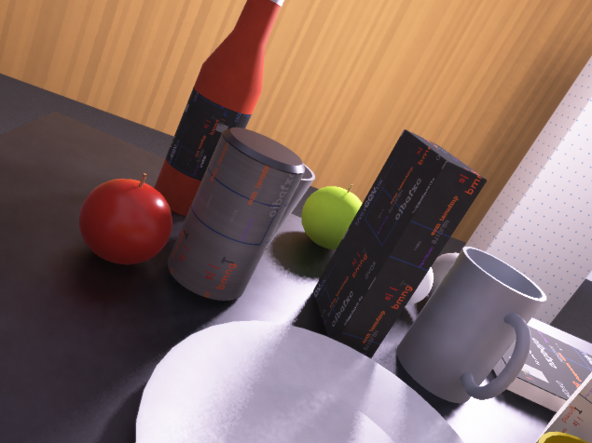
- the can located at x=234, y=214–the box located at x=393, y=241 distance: 0.119 m
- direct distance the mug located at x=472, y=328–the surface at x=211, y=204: 0.222 m
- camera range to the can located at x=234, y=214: 0.344 m
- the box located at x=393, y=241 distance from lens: 0.364 m
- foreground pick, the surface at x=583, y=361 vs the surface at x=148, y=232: The surface at x=148, y=232
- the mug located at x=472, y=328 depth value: 0.384 m
